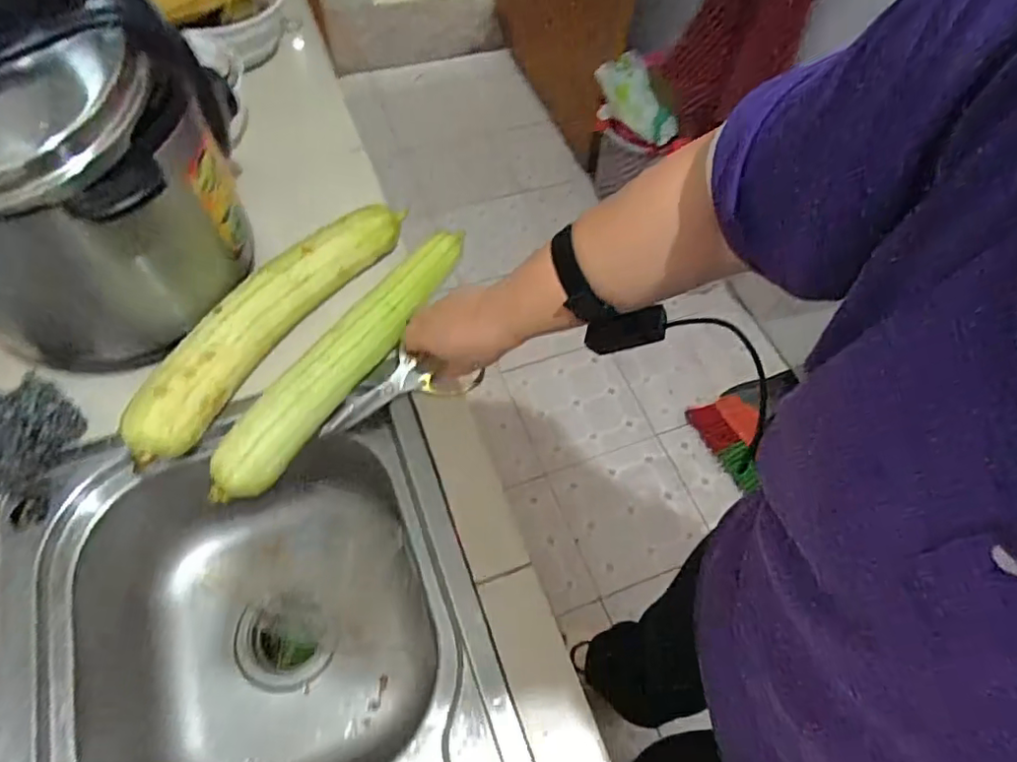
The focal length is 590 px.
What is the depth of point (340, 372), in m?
0.579
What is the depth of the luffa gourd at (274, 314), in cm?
60.8
